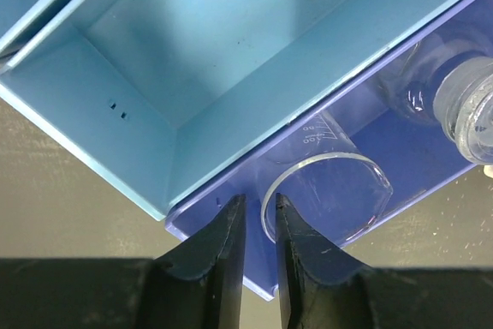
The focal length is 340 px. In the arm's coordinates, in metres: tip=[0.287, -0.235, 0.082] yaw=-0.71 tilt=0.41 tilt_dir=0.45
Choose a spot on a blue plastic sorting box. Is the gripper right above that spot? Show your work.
Blue plastic sorting box: at (181, 59)
Where the gripper would land: (241, 142)
Error right in the image: about -0.031 m
Error up in the image: about 0.053 m
Image right, in the arm's axes = (cos(yaw), sin(yaw)) = (cos(-0.71), sin(-0.71)) = (0.758, -0.652)
Image up, in the arm's axes = (-sin(yaw), cos(yaw)) = (0.652, 0.758)
Move = error right * image right + error up * image up = -0.031 * (0.758, -0.652) + 0.053 * (0.652, 0.758) = (0.011, 0.060) m
New position = tip + move = (0.287, -0.235) + (0.011, 0.060) = (0.298, -0.175) m
Distance to move = sqrt(0.011^2 + 0.060^2) = 0.061 m
Lined up (within 0.02 m)? 0.061 >= 0.02, so no
